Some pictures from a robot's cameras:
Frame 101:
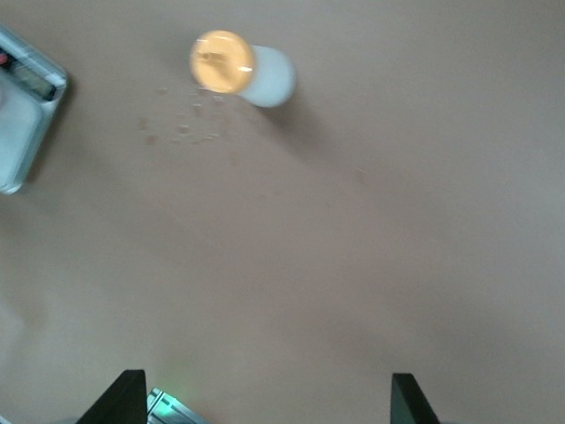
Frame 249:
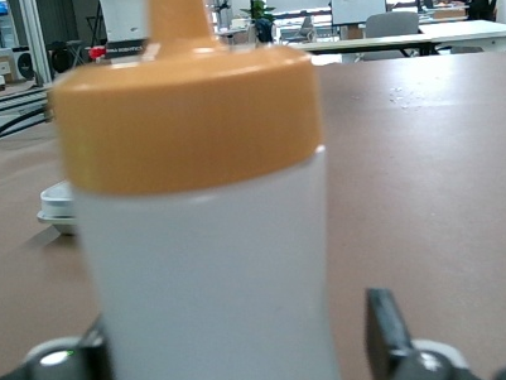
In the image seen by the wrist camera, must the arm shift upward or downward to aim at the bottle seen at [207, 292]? up
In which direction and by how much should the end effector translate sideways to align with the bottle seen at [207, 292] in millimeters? 5 millimeters to the left
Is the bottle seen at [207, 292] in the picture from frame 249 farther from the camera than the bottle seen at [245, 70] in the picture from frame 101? no
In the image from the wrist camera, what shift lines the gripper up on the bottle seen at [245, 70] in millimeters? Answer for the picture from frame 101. 35 millimeters to the left and 174 millimeters up
